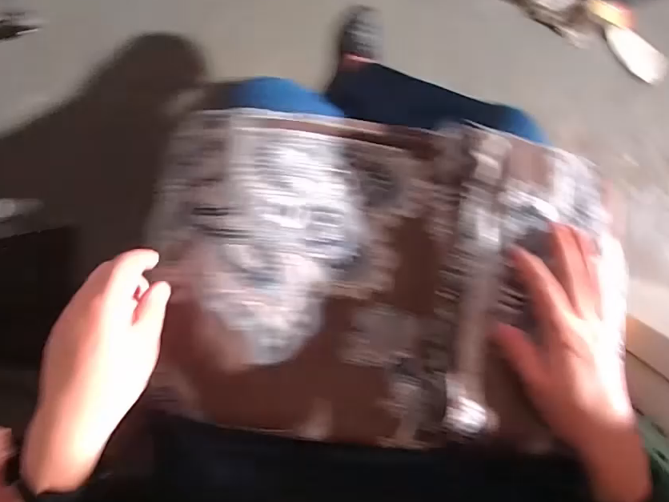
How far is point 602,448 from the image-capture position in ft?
0.972

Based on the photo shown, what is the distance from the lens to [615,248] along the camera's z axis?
1.305 feet

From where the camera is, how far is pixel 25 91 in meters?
1.022

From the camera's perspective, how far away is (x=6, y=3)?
0.931 meters

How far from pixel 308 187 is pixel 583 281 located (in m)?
0.232

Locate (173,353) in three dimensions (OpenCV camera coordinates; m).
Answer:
(-0.124, 0.079, 0.362)

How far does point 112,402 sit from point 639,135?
4.726ft

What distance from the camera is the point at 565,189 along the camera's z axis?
0.383 m

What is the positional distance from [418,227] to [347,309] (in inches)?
3.50

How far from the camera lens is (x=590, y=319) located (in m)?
0.342

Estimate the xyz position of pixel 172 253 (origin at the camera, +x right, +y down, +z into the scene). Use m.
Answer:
(-0.131, 0.001, 0.385)

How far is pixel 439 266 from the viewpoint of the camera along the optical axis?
1.227 ft

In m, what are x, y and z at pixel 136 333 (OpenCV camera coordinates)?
(-0.135, 0.056, 0.316)

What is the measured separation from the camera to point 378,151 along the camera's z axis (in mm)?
409

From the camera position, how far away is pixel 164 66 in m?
1.137
